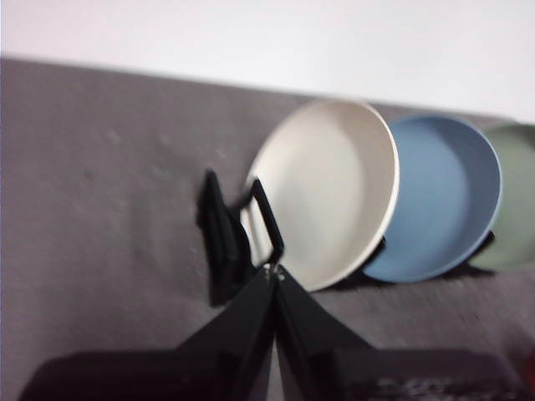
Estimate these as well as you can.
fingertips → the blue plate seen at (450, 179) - 356mm.
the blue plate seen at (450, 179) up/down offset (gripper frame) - 54mm down.
